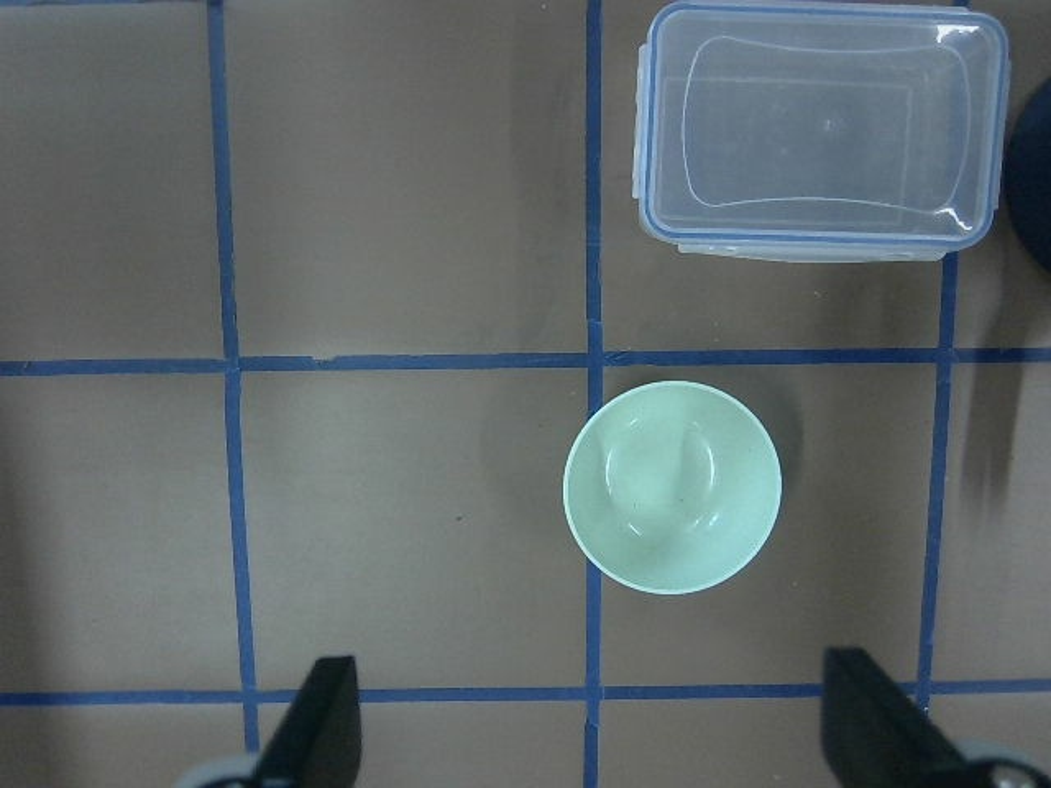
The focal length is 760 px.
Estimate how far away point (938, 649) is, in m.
0.54
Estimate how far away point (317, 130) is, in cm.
49.5
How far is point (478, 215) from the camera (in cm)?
50.2
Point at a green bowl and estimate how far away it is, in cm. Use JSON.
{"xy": [674, 471], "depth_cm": 52.0}
